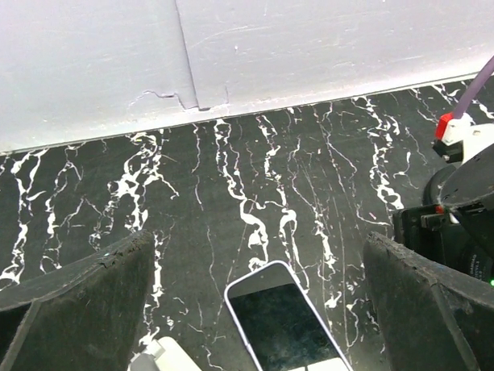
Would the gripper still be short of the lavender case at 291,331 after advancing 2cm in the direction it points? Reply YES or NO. YES
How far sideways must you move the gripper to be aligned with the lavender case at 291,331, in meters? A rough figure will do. right 0.03m
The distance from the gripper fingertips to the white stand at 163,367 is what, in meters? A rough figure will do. 0.24m
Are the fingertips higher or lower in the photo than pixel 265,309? higher
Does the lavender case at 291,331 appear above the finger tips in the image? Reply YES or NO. NO
